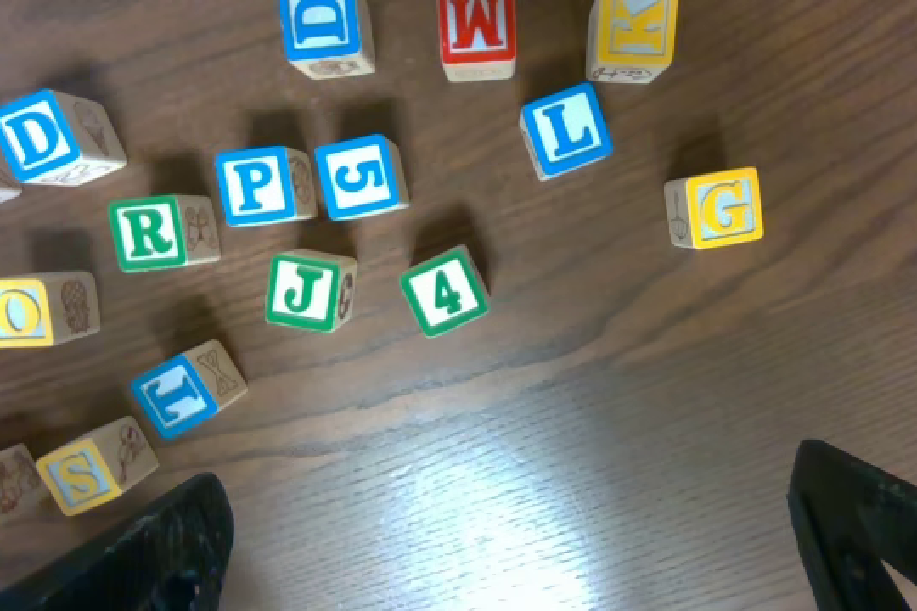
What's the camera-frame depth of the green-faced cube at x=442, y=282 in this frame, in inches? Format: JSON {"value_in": 9.2}
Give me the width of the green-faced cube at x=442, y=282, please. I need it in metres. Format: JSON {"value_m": 0.032}
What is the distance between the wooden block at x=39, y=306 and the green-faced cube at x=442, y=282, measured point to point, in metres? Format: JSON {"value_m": 0.175}
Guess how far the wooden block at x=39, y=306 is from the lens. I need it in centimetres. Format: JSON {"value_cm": 23.6}
